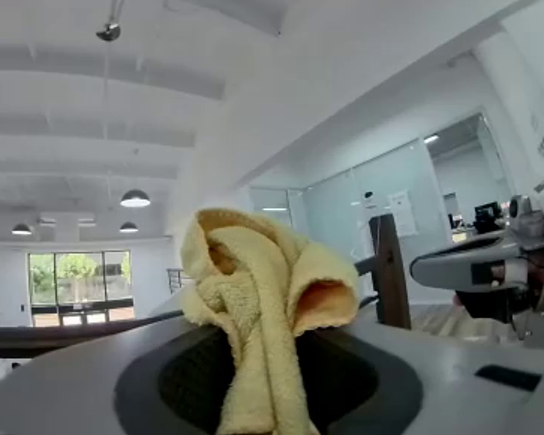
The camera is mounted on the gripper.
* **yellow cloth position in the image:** (258, 311)
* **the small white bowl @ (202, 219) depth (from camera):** Small white bowl not visible
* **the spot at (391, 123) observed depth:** 3.05 meters
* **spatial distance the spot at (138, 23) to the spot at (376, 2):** 2.37 meters
